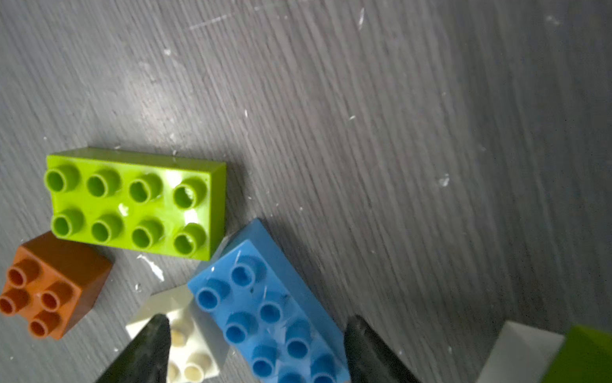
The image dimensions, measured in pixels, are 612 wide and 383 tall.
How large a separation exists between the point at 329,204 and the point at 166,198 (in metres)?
0.060

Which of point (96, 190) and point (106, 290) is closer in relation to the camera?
point (96, 190)

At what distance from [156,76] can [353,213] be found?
91 mm

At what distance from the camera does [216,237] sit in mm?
99

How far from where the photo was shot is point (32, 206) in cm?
10.9

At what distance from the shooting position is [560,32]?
90mm

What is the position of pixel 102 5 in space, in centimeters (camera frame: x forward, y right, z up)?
(8.6, -7.6, 6.5)

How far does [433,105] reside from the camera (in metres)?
0.096

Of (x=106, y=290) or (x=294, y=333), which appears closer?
(x=294, y=333)

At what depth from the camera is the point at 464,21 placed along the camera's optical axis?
3.52 inches

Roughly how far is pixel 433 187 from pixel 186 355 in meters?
0.114

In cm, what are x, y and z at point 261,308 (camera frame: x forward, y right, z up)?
(9.2, -1.6, -3.7)

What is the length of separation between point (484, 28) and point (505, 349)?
0.357 feet

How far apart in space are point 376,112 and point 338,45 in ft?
0.083

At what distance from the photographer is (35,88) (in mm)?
94

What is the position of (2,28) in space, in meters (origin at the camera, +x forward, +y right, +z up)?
(0.088, -0.123, 0.061)

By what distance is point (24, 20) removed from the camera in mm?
87

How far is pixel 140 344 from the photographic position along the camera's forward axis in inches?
3.09

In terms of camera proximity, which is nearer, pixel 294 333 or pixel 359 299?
pixel 294 333

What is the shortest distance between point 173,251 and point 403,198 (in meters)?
0.086

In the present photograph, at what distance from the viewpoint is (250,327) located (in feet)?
0.317
